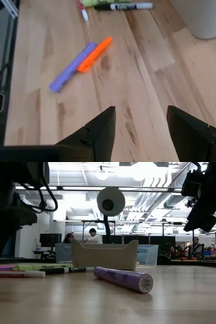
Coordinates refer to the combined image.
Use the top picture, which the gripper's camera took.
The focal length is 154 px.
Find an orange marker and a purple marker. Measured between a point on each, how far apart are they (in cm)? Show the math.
Orange marker: pixel (94, 54), depth ~ 28.5 cm
Purple marker: pixel (71, 69), depth ~ 28.6 cm
Difference across the image ~ 5.2 cm
Depth difference = 28.6 - 28.5 = 0.1 cm
Distance = sqrt(difference across the image**2 + depth difference**2) = sqrt(5.2**2 + 0.1**2) = 5.2 cm
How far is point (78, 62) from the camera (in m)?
0.286
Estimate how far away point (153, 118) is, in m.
0.211
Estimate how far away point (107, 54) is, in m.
0.286
